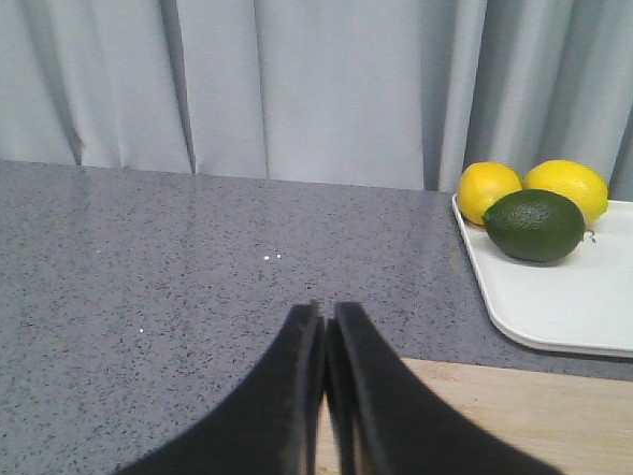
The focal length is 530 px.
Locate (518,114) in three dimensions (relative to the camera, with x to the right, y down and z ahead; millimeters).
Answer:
(237, -145, 612)

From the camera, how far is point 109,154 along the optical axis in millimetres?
644

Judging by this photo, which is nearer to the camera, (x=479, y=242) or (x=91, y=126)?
(x=479, y=242)

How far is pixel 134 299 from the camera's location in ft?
1.388

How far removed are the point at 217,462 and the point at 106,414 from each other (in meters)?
0.294

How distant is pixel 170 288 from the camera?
0.438 metres

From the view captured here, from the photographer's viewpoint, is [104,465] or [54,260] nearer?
[104,465]

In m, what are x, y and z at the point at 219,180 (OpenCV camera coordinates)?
(-0.117, -0.070, 0.640)

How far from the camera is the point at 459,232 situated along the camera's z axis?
0.546 meters

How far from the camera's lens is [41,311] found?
406 mm

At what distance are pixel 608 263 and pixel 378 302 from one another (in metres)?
0.235

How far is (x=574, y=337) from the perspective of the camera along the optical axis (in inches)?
15.58

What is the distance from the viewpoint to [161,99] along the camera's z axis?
0.602 m

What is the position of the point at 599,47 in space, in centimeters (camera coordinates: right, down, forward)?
(32.0, -21.5, 58.8)

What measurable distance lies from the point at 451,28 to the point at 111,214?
41.5 centimetres

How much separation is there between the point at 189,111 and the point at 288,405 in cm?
57.6

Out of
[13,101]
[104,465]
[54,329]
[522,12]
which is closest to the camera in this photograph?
[104,465]

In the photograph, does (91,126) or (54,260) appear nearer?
(54,260)

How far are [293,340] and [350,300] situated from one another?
0.332m

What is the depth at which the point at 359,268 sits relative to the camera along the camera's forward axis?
0.476 metres

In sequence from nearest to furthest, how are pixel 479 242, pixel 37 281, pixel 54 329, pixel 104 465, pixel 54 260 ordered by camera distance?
pixel 104 465 < pixel 54 329 < pixel 37 281 < pixel 54 260 < pixel 479 242

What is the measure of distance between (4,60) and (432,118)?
1.612ft

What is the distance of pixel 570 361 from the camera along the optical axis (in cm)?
37.9
